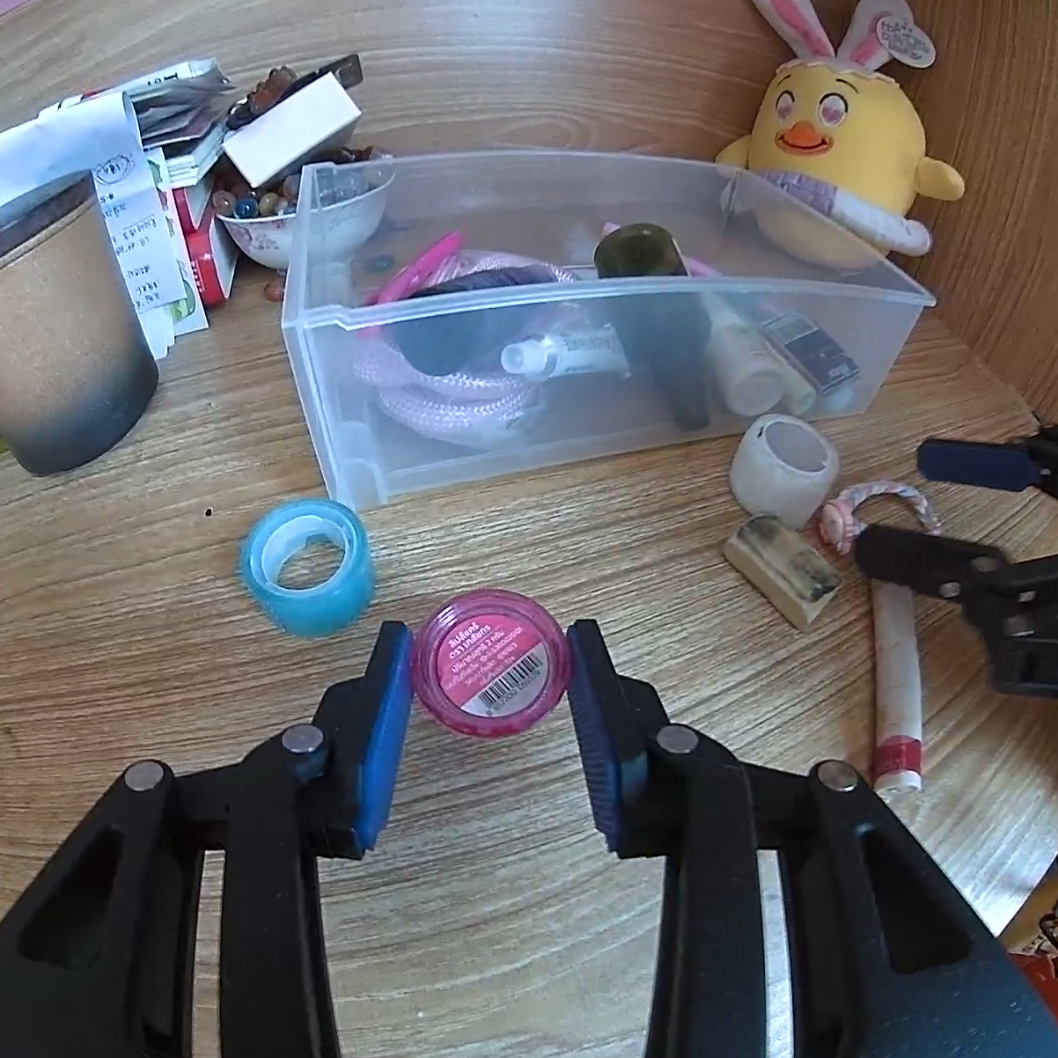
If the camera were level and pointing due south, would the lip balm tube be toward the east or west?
west
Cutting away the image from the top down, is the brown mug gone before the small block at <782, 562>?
yes
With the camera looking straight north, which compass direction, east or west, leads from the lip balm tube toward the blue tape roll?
west
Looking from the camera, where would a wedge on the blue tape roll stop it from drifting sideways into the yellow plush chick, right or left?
right
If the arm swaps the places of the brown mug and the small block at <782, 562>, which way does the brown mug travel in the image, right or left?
right
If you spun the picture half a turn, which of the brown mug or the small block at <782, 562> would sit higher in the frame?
the small block
